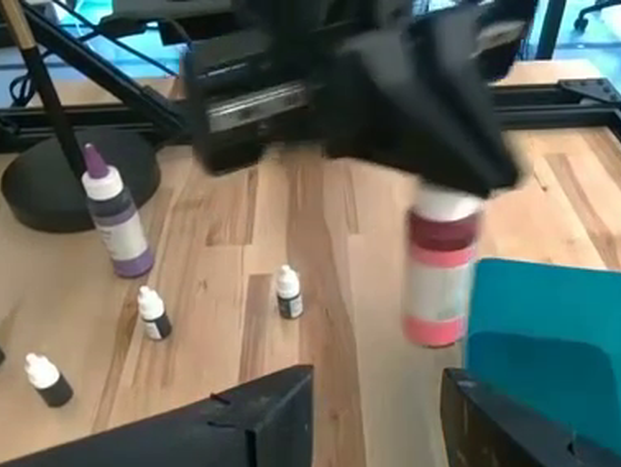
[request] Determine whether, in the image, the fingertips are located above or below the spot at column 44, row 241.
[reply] below
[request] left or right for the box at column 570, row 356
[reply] right
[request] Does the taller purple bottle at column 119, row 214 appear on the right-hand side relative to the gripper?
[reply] no
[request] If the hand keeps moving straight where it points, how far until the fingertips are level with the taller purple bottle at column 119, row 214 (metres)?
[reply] 0.323 m
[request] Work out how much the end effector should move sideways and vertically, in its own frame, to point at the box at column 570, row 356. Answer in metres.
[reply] 0.165 m right; 0.123 m down
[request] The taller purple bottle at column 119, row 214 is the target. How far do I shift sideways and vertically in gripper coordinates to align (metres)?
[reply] 0.181 m left; 0.030 m down
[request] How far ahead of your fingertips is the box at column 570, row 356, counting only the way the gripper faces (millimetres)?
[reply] 259 mm
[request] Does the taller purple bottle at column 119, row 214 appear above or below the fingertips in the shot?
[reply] above
